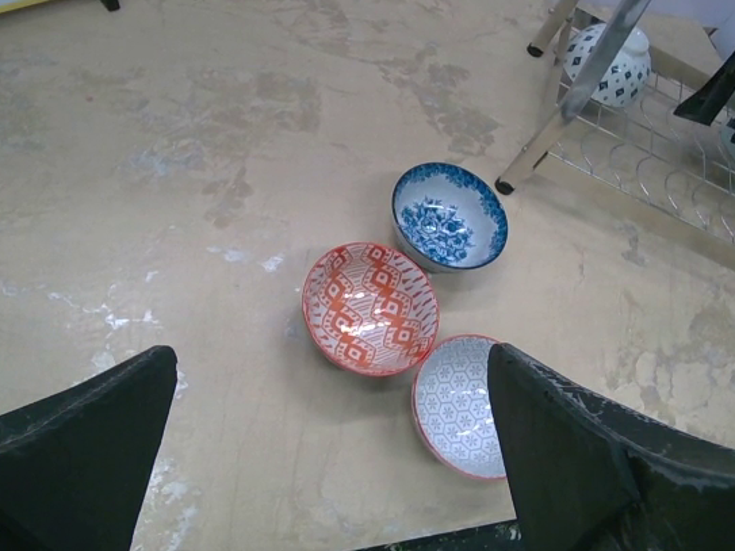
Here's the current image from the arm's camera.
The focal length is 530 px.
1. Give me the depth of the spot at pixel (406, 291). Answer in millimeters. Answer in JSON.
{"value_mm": 478}
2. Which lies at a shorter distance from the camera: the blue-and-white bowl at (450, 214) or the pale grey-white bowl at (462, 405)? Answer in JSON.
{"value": "pale grey-white bowl"}
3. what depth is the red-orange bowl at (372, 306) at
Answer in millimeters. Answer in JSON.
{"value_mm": 487}
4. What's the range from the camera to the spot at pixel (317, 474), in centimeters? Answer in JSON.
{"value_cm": 43}
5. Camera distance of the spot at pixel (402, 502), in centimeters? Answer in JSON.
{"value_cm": 43}
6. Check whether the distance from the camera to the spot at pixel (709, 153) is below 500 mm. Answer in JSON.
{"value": false}
